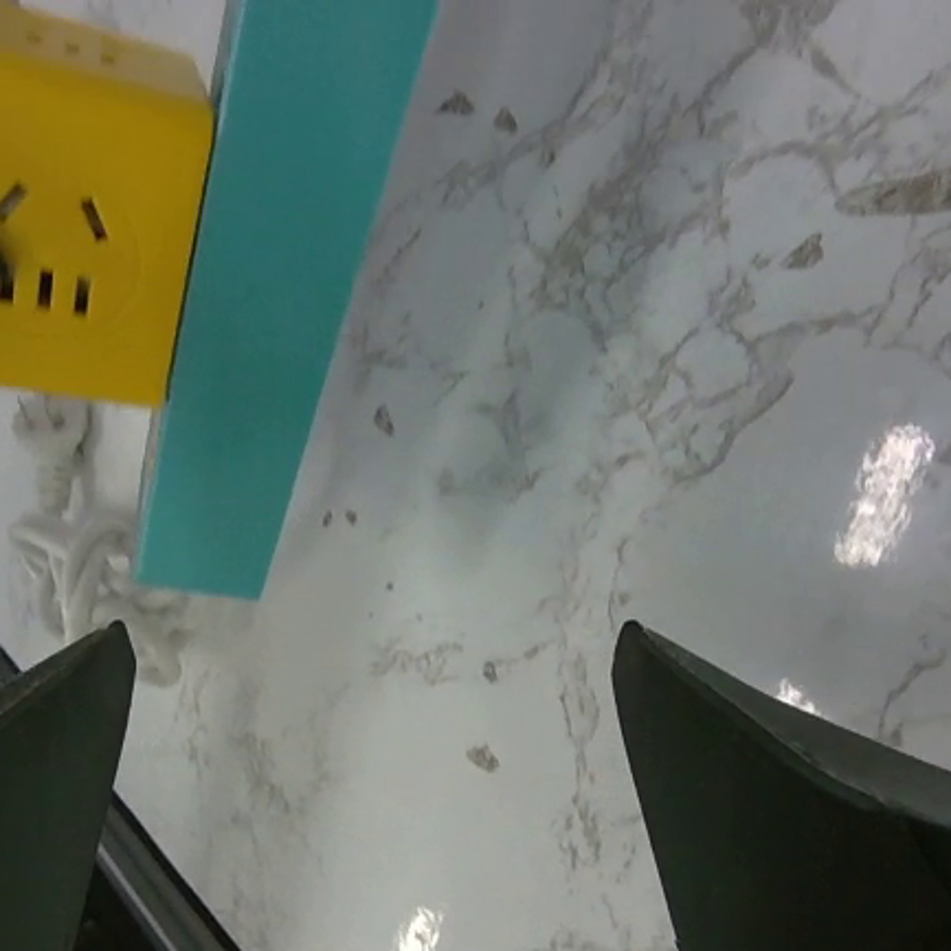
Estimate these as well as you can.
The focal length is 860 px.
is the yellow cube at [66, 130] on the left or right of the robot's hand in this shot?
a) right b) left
b

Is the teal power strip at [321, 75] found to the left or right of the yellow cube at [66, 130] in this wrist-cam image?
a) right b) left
a

